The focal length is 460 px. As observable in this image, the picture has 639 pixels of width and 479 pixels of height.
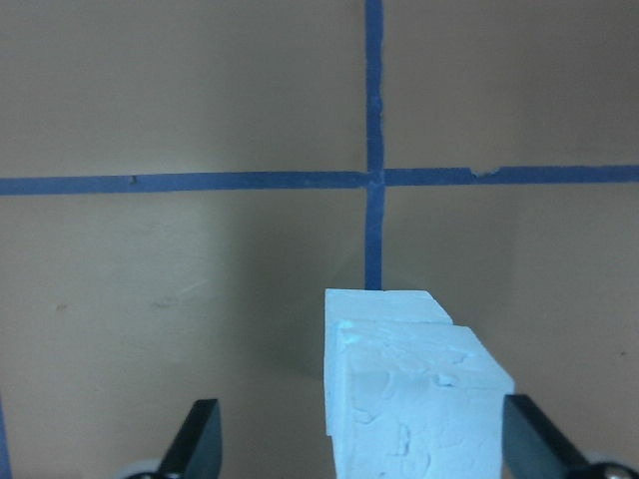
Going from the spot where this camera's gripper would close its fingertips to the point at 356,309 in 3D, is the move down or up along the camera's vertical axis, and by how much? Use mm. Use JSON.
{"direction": "up", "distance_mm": 23}

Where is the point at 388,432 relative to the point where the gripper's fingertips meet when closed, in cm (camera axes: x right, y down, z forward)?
(1.1, 1.1, 0.6)

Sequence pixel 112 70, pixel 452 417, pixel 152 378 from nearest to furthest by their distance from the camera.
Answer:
1. pixel 452 417
2. pixel 112 70
3. pixel 152 378

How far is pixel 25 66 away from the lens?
0.834ft

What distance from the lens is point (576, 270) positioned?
271 millimetres

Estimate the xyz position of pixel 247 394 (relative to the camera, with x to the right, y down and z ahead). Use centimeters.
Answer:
(-4.6, 9.4, 28.5)

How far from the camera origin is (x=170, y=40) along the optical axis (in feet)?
0.825

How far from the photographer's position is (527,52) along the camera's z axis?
9.89 inches

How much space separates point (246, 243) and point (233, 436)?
0.123m

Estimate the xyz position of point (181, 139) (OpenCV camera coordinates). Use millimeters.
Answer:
(-79, -57, 260)

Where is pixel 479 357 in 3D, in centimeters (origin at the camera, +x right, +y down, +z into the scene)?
(6.2, 4.6, 18.2)

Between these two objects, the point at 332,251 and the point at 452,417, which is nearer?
the point at 452,417

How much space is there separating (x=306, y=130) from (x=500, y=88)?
10.9 cm

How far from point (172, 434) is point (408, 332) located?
0.176 meters

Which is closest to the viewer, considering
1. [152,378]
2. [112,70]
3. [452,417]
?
[452,417]

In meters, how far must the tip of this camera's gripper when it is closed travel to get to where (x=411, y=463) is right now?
0.031

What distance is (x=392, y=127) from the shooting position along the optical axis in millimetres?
258

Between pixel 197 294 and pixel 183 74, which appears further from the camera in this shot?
pixel 197 294

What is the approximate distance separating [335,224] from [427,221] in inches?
2.08

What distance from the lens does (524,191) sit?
0.865ft

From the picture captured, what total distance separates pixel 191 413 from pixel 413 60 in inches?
8.22

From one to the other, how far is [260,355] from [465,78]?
0.199m

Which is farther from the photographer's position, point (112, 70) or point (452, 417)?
point (112, 70)

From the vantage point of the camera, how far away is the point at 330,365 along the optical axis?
242 mm

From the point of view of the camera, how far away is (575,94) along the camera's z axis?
25.5 cm

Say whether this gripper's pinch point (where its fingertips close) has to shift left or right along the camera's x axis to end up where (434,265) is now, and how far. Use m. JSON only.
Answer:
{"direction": "right", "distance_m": 0.053}

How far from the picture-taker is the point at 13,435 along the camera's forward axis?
290mm
